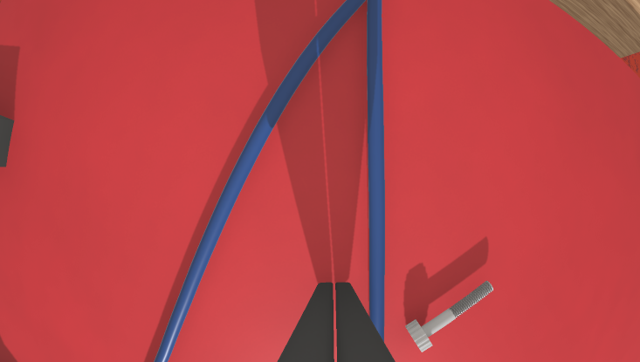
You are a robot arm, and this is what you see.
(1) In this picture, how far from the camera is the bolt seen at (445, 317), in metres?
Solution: About 0.11 metres from the camera.
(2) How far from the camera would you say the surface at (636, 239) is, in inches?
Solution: Somewhere near 5 inches.
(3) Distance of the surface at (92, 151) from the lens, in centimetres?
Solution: Somewhere near 11 centimetres.
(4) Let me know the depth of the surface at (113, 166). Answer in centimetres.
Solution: 12 centimetres from the camera.
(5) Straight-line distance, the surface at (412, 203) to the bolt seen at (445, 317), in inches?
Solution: It comes to 2 inches.
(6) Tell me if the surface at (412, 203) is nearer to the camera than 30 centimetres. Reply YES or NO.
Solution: YES
